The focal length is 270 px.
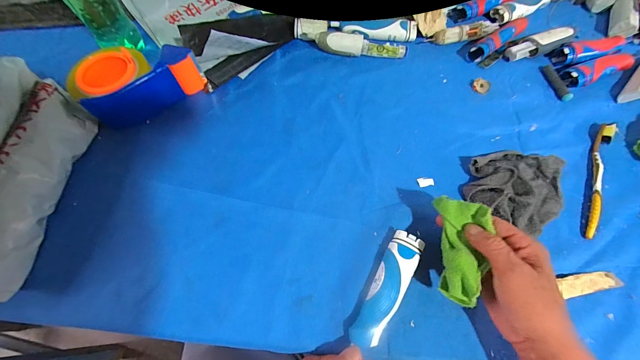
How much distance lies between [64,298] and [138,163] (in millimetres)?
174

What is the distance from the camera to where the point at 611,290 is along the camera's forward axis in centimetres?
31.1

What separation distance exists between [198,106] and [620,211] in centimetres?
58.9

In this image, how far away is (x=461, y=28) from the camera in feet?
1.470

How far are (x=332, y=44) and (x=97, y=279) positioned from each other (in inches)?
17.60

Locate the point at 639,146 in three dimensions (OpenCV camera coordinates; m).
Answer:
(0.444, -0.046, 0.376)

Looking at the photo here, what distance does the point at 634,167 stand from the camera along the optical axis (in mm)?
371

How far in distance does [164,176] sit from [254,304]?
204mm

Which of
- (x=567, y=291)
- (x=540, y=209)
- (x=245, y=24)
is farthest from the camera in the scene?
(x=245, y=24)

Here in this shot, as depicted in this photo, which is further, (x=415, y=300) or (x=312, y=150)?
(x=312, y=150)

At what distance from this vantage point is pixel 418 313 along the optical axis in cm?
29.9

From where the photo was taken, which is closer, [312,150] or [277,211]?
[277,211]

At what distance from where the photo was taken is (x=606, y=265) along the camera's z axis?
1.055 ft

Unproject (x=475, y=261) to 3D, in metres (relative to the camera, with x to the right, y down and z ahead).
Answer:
(0.154, 0.081, 0.268)

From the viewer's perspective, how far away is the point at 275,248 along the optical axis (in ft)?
1.080

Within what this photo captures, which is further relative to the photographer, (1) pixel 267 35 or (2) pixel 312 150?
(1) pixel 267 35

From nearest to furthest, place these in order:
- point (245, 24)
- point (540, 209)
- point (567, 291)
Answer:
point (567, 291), point (540, 209), point (245, 24)

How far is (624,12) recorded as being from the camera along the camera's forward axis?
18.18 inches

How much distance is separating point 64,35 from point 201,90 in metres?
0.298

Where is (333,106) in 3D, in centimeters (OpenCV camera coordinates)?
(2.0, -11.2, 41.2)

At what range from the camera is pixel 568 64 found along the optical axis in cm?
43.5

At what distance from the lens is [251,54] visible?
1.468ft

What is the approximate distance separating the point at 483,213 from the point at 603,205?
0.668ft
